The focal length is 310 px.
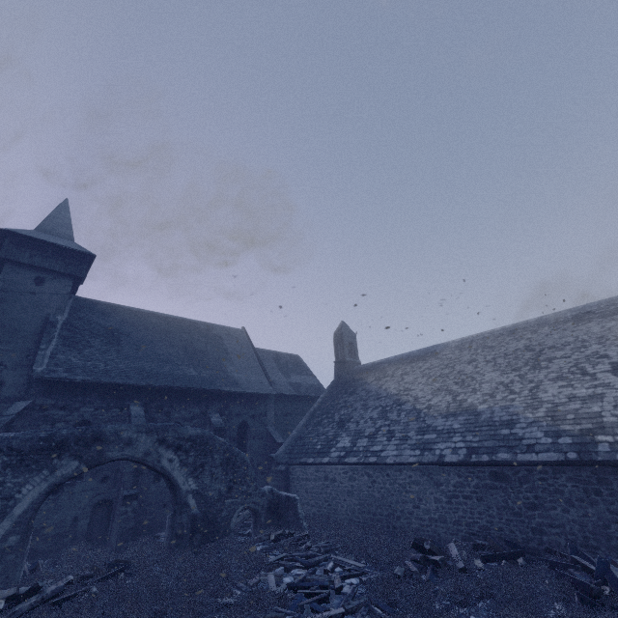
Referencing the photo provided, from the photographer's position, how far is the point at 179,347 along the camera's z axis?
2095cm

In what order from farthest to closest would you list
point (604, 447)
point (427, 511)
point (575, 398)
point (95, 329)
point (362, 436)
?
point (95, 329)
point (362, 436)
point (427, 511)
point (575, 398)
point (604, 447)

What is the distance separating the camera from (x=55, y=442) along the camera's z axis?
10.7 m

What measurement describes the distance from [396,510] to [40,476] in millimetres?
13085

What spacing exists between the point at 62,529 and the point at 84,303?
1237 cm

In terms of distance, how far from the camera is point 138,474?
47.2 feet

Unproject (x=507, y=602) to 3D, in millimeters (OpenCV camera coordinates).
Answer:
(4275, 6313, 6656)

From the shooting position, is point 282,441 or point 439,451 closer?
point 439,451

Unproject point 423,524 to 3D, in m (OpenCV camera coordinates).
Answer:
(4.39, 8.29, 11.87)

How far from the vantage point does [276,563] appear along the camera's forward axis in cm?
1037

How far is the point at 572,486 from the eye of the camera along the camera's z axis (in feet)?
29.7

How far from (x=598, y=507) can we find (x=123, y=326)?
23.2 metres

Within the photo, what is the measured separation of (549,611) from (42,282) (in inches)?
960

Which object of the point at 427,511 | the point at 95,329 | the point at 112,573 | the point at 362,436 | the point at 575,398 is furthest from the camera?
the point at 95,329

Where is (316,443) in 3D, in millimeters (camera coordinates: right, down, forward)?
(422, 7840, 17984)

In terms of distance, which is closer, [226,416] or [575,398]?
[575,398]

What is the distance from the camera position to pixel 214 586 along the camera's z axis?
328 inches

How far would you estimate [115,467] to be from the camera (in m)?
14.9

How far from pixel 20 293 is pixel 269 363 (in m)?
16.4

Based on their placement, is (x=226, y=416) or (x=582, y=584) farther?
(x=226, y=416)

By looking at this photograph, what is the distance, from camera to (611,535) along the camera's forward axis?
8266 mm

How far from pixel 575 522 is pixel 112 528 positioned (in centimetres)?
1735

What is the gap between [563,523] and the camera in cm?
900
